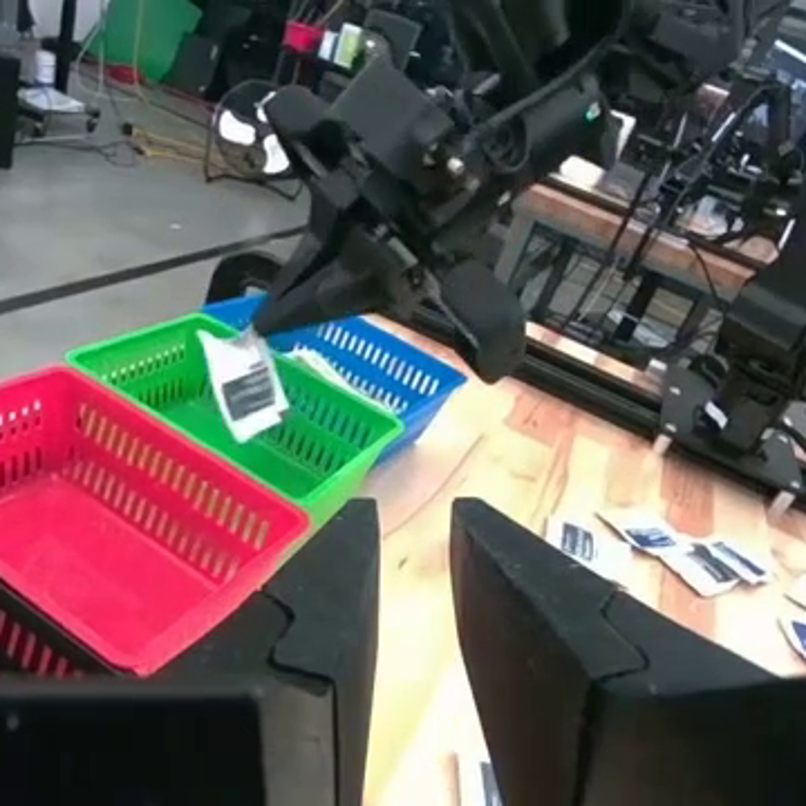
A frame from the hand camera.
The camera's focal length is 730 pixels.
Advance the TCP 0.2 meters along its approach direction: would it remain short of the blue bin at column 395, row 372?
yes

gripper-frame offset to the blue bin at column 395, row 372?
right: 0.019 meters, down: 0.098 meters and forward: 0.404 meters

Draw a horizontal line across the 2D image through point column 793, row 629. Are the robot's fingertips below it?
no

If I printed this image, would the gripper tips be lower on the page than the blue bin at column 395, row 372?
yes

